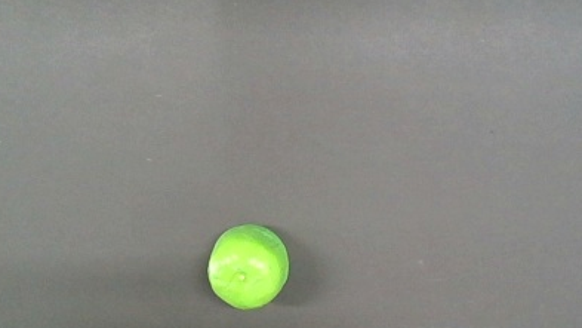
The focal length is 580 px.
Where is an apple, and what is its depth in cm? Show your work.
Position in the image: (249, 266)
Endpoints: (248, 224), (248, 309)
Size in pixels = 309 − 224 = 85 px
True size ≈ 8.1 cm
Distance = focal length × true size ÷ size in pixels = 580 × 8.1 ÷ 85 = 55.3 cm
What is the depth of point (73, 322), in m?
0.60
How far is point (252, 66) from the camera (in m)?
0.55
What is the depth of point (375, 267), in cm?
58.2
